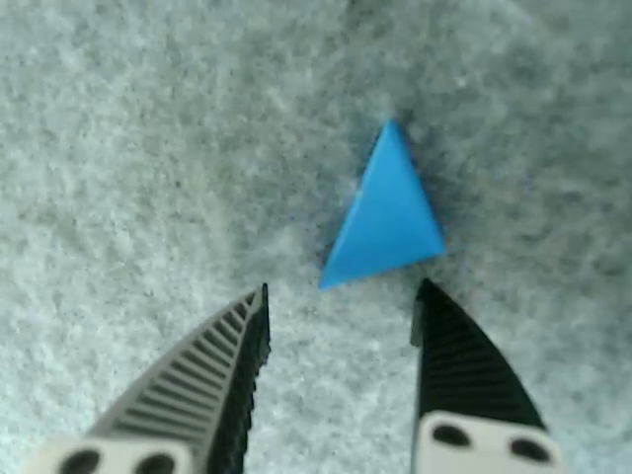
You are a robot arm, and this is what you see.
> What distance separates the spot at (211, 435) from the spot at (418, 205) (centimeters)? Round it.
7 centimeters
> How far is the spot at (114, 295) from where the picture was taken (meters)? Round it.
0.14 meters
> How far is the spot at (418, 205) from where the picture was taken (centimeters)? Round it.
11 centimeters
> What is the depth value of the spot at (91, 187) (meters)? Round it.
0.13 meters
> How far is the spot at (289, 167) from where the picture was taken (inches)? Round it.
5 inches
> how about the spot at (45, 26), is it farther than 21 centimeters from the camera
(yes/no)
No
